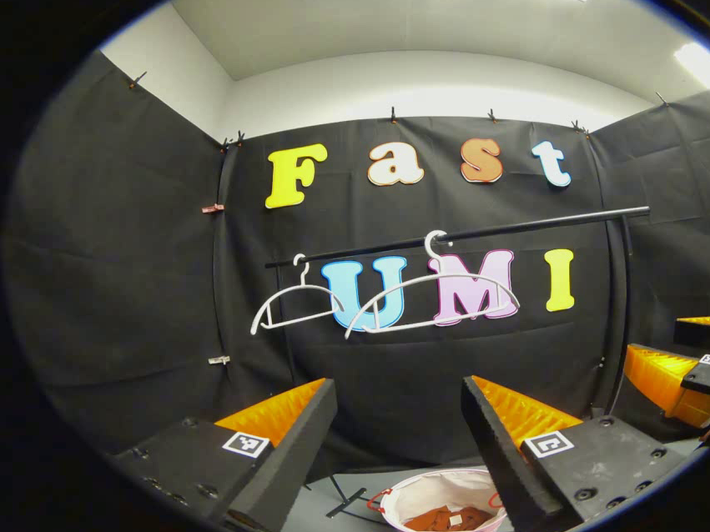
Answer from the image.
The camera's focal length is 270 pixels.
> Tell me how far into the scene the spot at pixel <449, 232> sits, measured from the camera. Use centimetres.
Roughly 99.9 cm from the viewpoint.
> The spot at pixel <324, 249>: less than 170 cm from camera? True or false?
True.
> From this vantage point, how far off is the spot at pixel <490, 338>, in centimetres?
It's 89.5 cm away.
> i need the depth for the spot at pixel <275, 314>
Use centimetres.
Roughly 107.2 cm from the viewpoint.
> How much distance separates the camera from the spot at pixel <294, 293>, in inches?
Estimated at 41.9 in.
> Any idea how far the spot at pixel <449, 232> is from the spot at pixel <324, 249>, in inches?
My estimate is 20.0 in.
